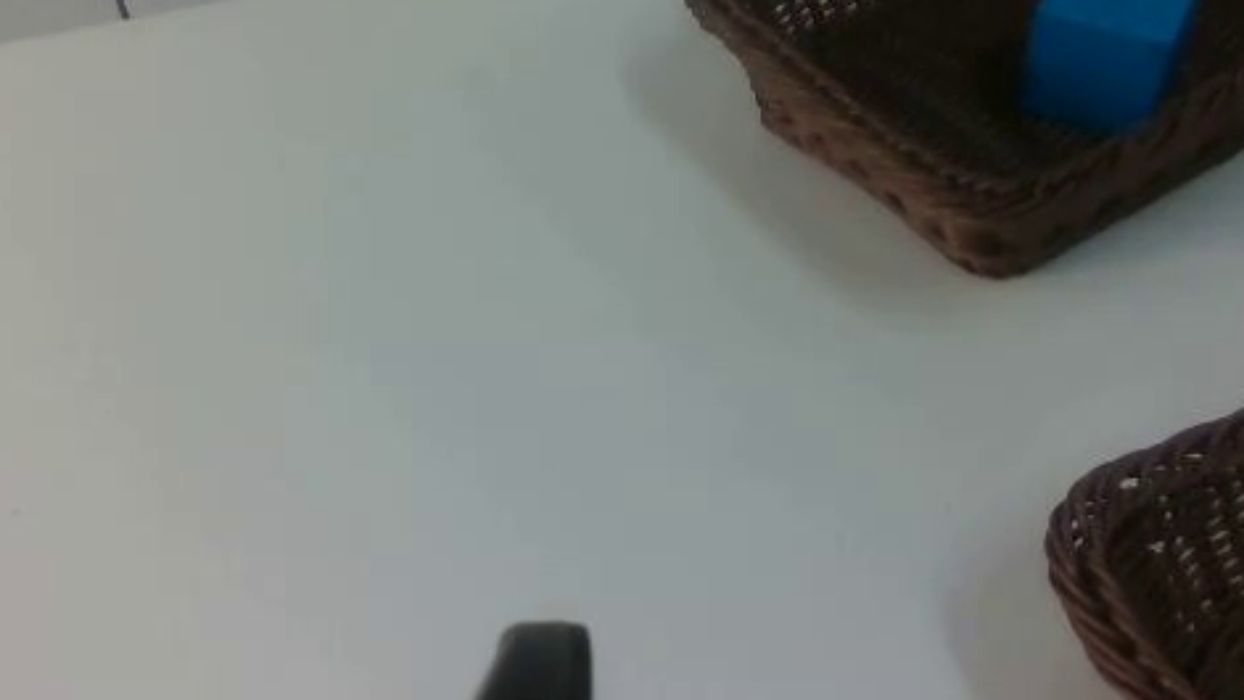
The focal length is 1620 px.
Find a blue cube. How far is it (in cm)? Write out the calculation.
Pixel: (1113, 19)
Opposite edges: (1036, 11), (1180, 57)
Span in pixels = √((1180 − 1036)² + (57 − 11)²) = 151 px
Real span ≈ 5.2 cm
Depth = focal length × real span / span in pixels = 1620 × 5.2 / 151 = 55.8 cm
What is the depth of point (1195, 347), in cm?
56.7
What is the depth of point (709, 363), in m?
0.581
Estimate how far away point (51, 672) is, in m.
0.516
